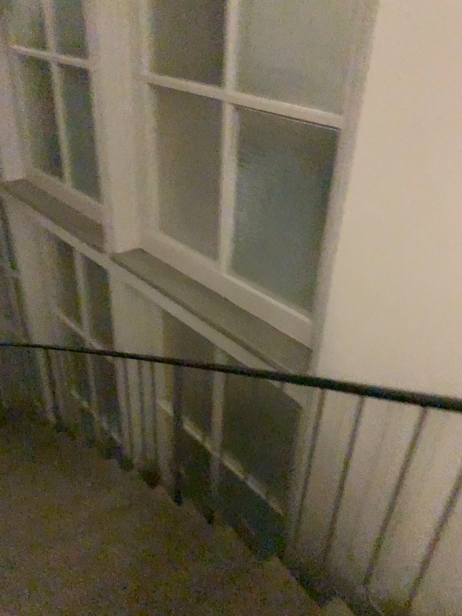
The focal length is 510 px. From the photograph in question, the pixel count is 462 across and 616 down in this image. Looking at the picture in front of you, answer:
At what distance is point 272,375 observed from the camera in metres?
2.11

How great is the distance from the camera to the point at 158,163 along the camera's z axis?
274 centimetres

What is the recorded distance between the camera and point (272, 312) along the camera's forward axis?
2395 mm

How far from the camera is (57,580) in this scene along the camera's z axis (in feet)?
7.43

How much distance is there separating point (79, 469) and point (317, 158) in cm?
270

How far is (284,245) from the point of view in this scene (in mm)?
2230

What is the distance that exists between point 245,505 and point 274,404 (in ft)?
1.52

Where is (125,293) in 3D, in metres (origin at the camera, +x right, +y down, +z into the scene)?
(-0.71, -0.05, 3.46)

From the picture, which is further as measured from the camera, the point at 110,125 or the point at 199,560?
the point at 110,125

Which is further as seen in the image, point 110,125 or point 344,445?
point 110,125

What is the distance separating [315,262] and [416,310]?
61 centimetres

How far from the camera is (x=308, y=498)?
2260mm

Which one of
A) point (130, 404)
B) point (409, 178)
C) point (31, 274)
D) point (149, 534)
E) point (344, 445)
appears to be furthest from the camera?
point (31, 274)

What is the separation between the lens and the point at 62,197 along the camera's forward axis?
362 cm

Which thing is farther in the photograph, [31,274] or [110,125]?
[31,274]

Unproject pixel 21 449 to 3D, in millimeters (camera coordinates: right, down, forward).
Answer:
(-1648, 1176, 4039)

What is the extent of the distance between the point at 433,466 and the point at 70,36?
299 centimetres

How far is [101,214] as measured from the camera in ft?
10.0

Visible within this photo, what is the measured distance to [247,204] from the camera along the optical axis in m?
2.33

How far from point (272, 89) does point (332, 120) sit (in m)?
0.33

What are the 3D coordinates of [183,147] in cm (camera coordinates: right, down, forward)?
(-23, -77, 254)

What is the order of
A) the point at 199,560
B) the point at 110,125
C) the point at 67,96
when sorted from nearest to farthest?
the point at 199,560
the point at 110,125
the point at 67,96

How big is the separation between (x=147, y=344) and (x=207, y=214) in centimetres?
114
